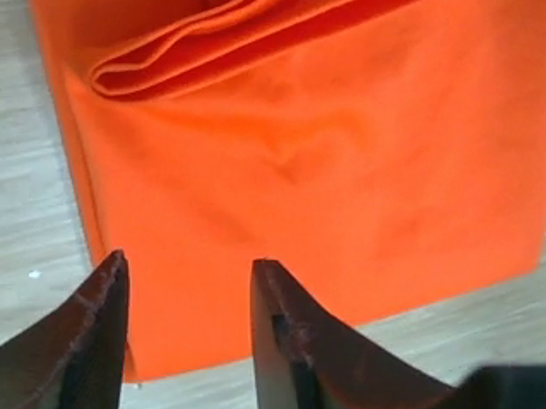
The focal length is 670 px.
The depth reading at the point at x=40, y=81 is 24.1 centimeters.
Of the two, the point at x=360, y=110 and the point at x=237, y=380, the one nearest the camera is the point at x=360, y=110.
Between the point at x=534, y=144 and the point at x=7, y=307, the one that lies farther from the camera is the point at x=534, y=144.
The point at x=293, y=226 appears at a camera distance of 27.8 centimeters.
